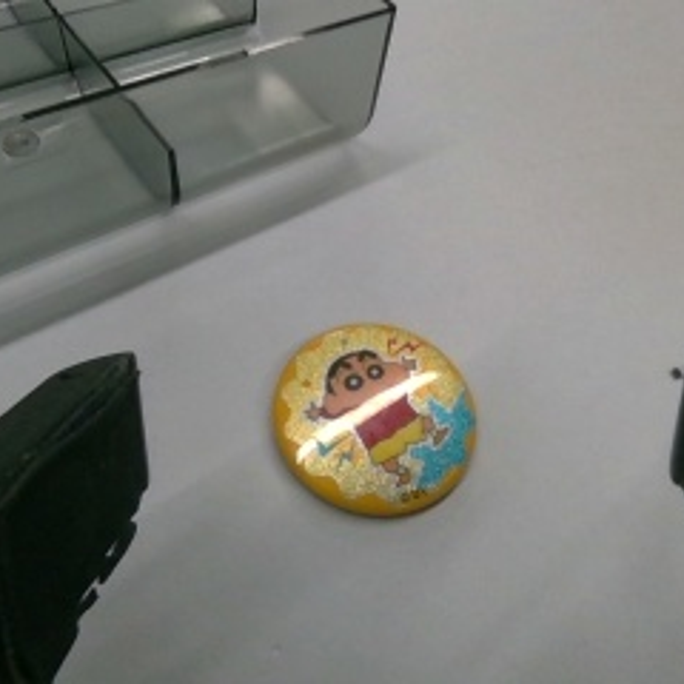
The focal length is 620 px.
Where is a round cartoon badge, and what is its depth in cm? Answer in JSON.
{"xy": [371, 397], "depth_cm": 13.3}
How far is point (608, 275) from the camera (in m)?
0.171
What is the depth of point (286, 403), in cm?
13.1
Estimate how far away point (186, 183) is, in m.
0.151
